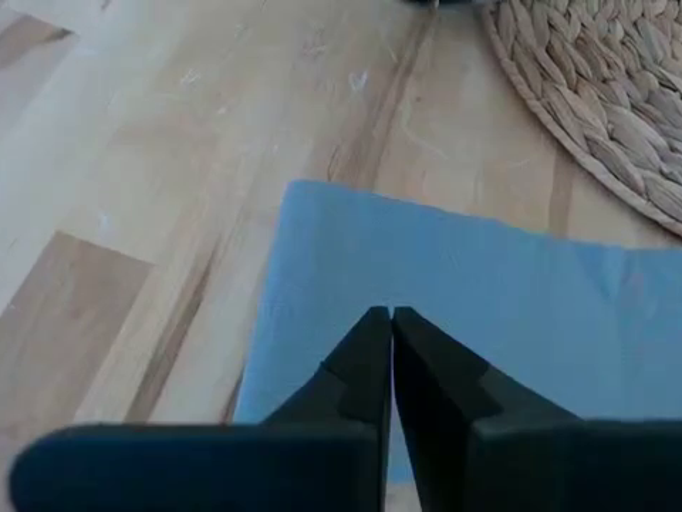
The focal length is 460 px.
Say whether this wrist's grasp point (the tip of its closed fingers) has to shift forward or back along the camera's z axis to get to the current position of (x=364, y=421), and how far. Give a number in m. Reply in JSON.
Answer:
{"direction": "back", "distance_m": 0.050}

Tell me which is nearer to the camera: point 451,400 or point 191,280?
point 451,400

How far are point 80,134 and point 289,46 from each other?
0.115 m

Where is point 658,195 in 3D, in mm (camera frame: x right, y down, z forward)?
(170, -32, 243)

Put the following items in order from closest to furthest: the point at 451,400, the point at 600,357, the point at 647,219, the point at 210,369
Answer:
1. the point at 451,400
2. the point at 210,369
3. the point at 600,357
4. the point at 647,219

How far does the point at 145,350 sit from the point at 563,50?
0.278 metres

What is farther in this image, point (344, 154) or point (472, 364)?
point (344, 154)

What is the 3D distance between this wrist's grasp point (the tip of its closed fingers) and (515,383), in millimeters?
42

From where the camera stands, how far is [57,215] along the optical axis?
0.636ft

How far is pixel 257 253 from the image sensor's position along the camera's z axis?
20.2cm

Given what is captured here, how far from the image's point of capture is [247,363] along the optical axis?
0.182 metres

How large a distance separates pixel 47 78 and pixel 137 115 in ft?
0.149

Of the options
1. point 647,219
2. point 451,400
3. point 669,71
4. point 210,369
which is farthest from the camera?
point 669,71

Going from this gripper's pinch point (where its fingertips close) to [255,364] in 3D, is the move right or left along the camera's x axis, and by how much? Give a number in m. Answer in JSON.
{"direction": "left", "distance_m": 0.046}

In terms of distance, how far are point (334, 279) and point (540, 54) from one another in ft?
0.616

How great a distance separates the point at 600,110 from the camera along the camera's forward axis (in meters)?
0.259

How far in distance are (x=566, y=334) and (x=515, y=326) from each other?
0.082 ft

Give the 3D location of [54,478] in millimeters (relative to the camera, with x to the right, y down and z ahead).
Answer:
(-21, 17, 34)

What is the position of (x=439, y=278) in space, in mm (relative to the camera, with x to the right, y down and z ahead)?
(45, 10, 210)

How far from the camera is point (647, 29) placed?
0.963 feet

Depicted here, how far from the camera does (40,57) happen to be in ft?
0.728

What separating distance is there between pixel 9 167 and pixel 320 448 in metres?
0.222

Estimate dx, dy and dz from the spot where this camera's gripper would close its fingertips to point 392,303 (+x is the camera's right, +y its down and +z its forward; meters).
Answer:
(0.011, 0.002, 0.092)

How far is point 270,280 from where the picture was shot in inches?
7.73

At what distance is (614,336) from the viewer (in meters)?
0.212

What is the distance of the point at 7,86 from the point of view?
8.40 inches

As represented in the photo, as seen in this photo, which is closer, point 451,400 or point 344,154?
point 451,400
